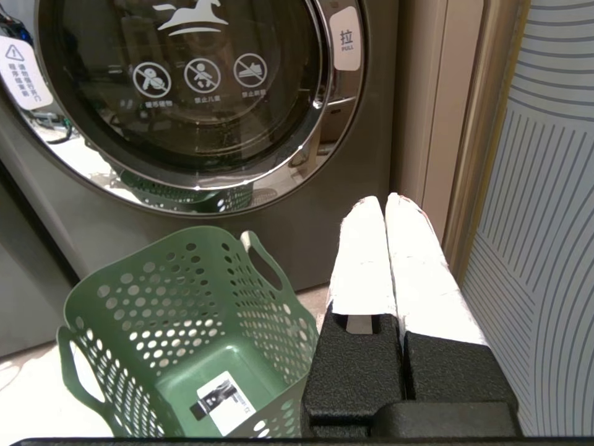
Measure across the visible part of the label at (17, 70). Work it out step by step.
Actual size ~ 5.1 cm
Endpoints: (2, 77), (37, 63)
Size in pixels = sqrt((37 - 2)**2 + (77 - 63)**2) = 38 px
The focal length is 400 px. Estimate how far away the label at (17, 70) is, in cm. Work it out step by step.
Distance = focal length * actual size / size in pixels = 400 * 5.1 / 38 = 53.7 cm
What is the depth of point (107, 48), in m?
0.556
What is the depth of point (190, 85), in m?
0.618
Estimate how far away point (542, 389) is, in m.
0.438
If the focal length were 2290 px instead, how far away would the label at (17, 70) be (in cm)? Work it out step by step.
Distance = focal length * actual size / size in pixels = 2290 * 5.1 / 38 = 307.3 cm
